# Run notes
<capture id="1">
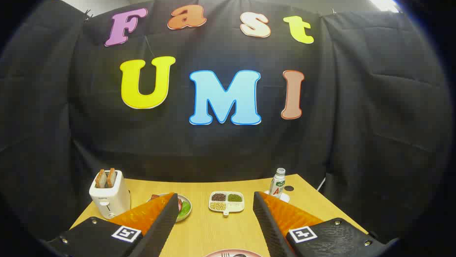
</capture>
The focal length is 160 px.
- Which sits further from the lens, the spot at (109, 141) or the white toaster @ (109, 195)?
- the spot at (109, 141)
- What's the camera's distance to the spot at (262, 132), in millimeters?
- 851 mm
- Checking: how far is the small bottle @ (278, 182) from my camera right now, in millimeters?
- 631 mm
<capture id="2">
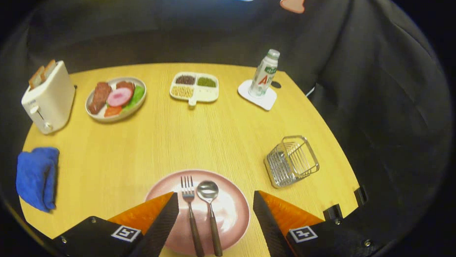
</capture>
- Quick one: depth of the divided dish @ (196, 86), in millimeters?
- 517 mm
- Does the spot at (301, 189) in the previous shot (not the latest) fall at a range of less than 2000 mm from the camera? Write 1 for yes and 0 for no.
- 1
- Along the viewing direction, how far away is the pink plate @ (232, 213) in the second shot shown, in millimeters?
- 268 mm
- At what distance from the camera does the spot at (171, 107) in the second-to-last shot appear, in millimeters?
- 732 mm
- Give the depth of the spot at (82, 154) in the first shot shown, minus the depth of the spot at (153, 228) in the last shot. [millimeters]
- 589 mm
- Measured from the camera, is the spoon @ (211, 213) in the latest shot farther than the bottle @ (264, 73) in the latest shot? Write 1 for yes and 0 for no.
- 0
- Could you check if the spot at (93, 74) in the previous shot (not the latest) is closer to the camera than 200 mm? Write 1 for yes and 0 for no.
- 0
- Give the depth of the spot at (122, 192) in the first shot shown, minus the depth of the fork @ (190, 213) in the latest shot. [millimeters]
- 197 mm
